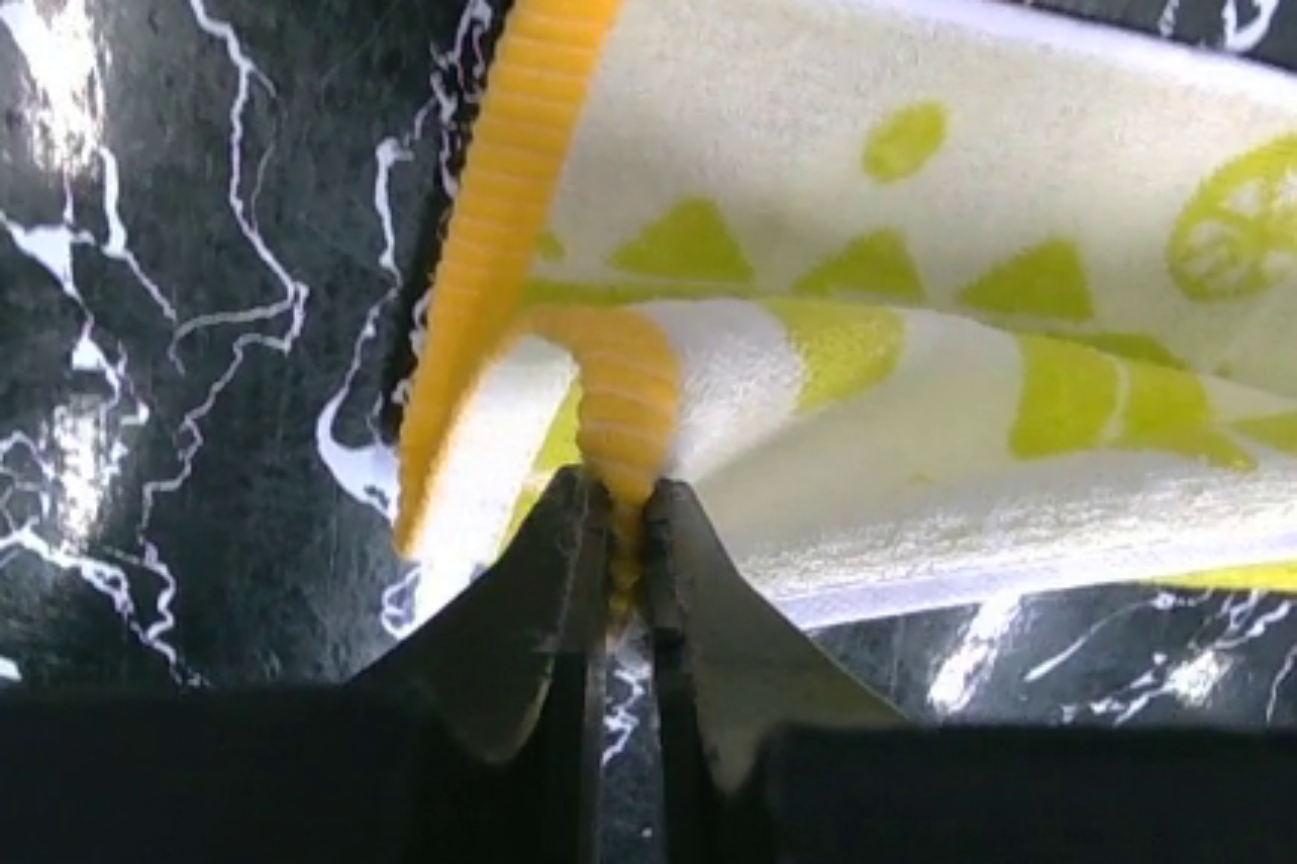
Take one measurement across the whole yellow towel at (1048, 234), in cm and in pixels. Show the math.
Real size ≈ 8.8 cm
Endpoints: (995, 593), (1080, 23)
Apparent size = √((1080 − 995)² + (593 − 23)²) = 576 px
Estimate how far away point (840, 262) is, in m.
0.194
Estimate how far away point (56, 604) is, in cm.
21.8
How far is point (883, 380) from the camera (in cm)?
17.7
